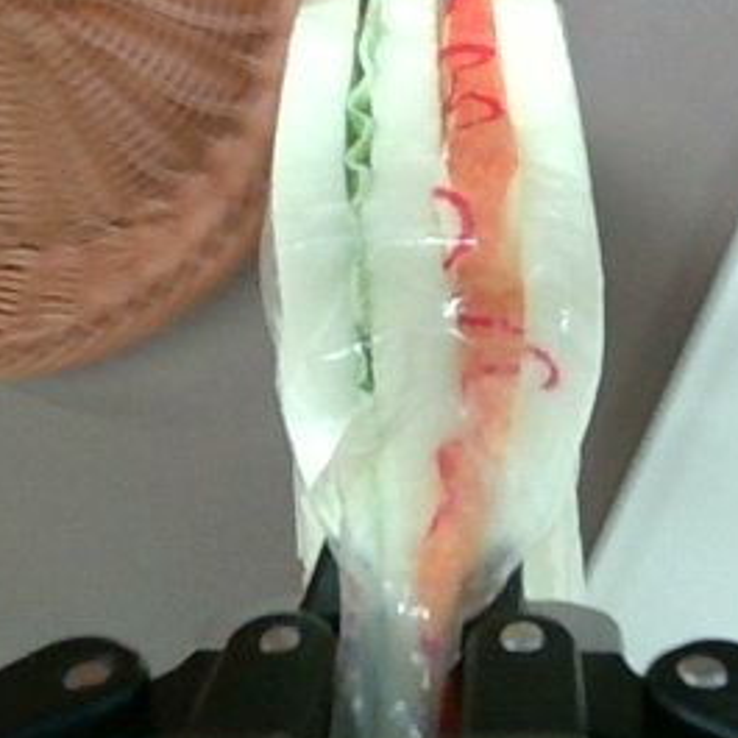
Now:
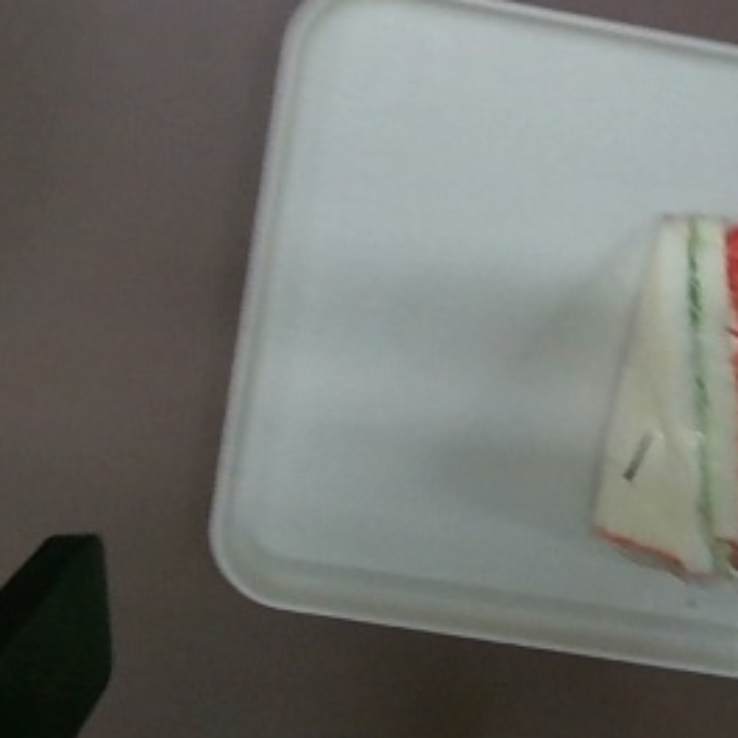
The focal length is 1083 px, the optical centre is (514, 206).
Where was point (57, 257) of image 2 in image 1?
hidden
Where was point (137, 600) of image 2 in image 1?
hidden
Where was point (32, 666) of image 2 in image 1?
on the gripper
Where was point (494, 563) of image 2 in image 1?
out of view
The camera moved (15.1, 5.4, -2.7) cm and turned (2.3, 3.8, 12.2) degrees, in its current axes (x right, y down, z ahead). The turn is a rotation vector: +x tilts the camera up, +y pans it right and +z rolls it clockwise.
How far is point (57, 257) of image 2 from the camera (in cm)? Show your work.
In image 1: hidden, so can't triangulate
Estimated depth ~ 44.0 cm
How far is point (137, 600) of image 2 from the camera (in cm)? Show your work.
In image 1: hidden, so can't triangulate
Estimated depth ~ 46.3 cm
